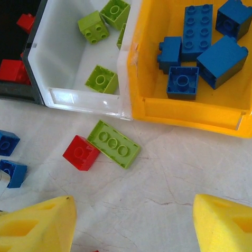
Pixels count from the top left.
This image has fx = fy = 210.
If the end effector should aim straight at the white bin @ 64,52, what in-plane move is needed?
1. 3.5 inches to the right, then 1.6 inches down
2. 3.5 inches to the right, then 1.6 inches up
3. 3.5 inches to the left, then 1.6 inches down
4. 3.5 inches to the left, then 1.6 inches up
Answer:
4.
Forward distance along the gripper's pointing direction, fingertips to the orange-yellow bin @ 196,113?
1. 2.7 inches
2. 1.5 inches
3. 4.6 inches
Answer:
3.
How far are the pincers' tips from the lime plate @ 114,144?
1. 9.2 inches
2. 13.2 inches
3. 6.4 inches
Answer:
3.
Left or right of the claw is the red brick @ 80,152?
1. left
2. right
Answer:
1.
left or right of the jaws: the black bin @ 12,91
1. right
2. left
Answer:
2.
Looking at the image, is the orange-yellow bin @ 196,113 situated on the gripper's left or right?
1. right
2. left
Answer:
1.
